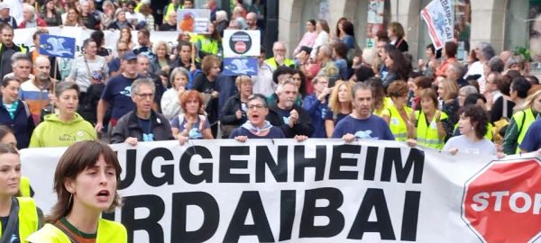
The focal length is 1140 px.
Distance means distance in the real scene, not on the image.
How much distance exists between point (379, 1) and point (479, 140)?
13.9 metres

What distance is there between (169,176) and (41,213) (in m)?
2.68

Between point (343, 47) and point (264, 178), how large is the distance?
8.18 metres

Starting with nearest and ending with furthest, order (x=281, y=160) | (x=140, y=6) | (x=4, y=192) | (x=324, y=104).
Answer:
(x=4, y=192) < (x=281, y=160) < (x=324, y=104) < (x=140, y=6)

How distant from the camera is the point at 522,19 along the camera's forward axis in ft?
59.2

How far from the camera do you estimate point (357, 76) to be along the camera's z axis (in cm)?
1459

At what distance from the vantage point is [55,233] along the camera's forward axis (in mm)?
4289

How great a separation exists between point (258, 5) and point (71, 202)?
24810mm

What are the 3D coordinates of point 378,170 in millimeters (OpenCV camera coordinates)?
(850, 388, 9053)

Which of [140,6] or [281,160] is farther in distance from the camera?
[140,6]

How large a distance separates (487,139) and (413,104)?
3.34 metres

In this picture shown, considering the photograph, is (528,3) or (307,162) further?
(528,3)

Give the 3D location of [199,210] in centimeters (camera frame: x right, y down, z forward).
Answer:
(-54, 68, 872)

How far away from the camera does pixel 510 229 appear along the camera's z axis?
9.07 m

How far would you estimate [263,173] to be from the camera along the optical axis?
889 cm

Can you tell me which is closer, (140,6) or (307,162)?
(307,162)

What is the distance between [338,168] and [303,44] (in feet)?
39.5

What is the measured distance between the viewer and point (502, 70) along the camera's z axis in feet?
45.9

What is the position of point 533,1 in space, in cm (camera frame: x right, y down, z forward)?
(405, -186, 1780)

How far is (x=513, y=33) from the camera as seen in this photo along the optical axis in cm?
1827

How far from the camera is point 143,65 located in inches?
543

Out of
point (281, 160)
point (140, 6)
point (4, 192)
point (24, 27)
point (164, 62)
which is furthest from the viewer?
point (140, 6)

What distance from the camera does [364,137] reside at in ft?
30.5
